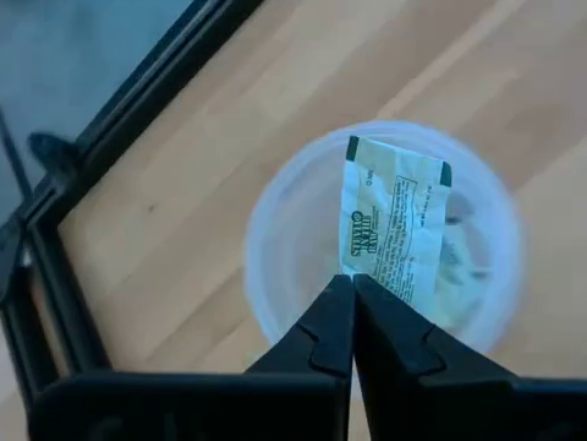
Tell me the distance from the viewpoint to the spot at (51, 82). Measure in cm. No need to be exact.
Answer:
197 cm from the camera.
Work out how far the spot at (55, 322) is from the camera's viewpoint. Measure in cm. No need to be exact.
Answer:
About 32 cm from the camera.
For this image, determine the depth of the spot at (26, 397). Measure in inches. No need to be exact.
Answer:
The spot at (26, 397) sits about 13 in away.
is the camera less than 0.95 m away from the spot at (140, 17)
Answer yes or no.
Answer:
no
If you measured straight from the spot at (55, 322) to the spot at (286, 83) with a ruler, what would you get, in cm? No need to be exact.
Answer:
About 27 cm.
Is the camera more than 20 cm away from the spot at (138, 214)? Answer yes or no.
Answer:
yes
